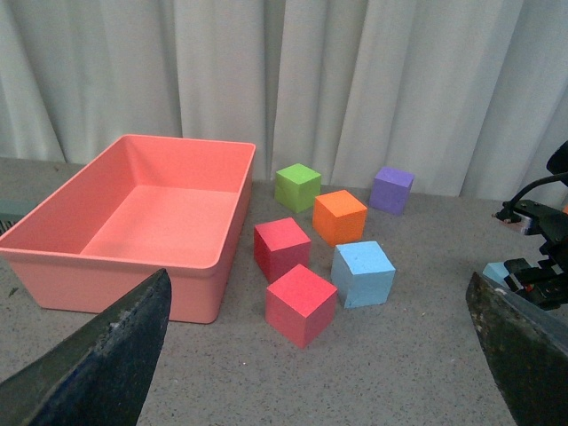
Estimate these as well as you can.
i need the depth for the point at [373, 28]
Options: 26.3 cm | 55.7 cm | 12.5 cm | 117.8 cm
55.7 cm
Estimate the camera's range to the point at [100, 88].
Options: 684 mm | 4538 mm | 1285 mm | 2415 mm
684 mm
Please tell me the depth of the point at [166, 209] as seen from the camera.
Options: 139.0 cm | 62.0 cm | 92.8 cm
62.0 cm
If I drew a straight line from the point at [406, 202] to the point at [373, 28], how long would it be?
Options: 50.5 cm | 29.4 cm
29.4 cm
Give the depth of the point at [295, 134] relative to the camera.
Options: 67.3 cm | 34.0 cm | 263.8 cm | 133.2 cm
67.3 cm
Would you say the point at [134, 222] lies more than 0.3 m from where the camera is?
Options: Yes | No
Yes
